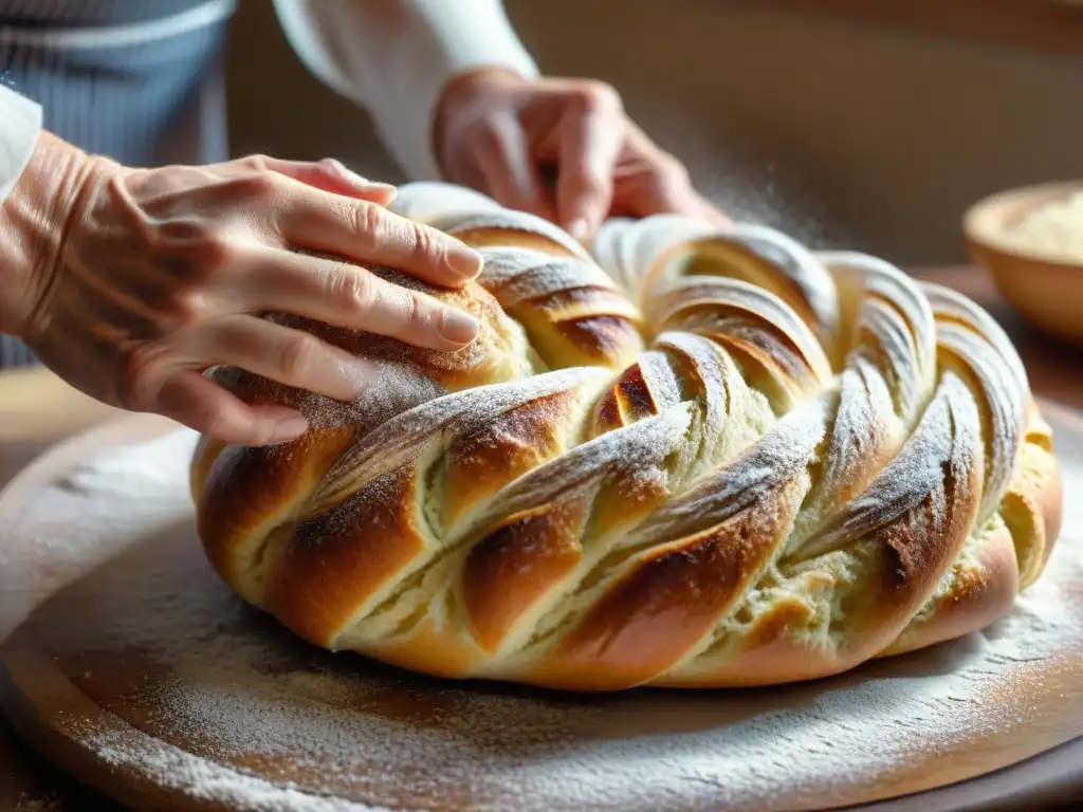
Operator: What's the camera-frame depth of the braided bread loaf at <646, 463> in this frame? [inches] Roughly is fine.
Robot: 27 inches
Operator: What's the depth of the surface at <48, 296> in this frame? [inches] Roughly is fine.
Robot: 28 inches
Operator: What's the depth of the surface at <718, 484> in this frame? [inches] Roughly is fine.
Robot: 27 inches
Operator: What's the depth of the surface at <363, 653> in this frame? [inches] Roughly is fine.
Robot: 28 inches
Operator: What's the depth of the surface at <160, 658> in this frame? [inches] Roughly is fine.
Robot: 29 inches
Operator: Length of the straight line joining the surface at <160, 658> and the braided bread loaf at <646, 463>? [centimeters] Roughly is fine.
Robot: 20 centimeters
